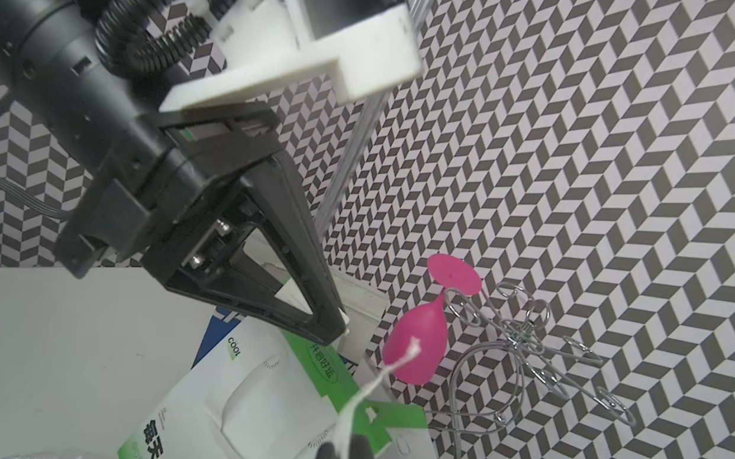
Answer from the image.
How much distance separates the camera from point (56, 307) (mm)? Its depth is about 562 mm.
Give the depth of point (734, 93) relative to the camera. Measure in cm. Point (734, 93) sits about 50.4 cm away.
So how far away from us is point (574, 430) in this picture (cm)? 56.2 cm or so.
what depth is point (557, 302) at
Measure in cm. Roughly 59.9 cm from the viewpoint.
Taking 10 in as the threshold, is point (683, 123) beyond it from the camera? yep
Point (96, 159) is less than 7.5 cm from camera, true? nope
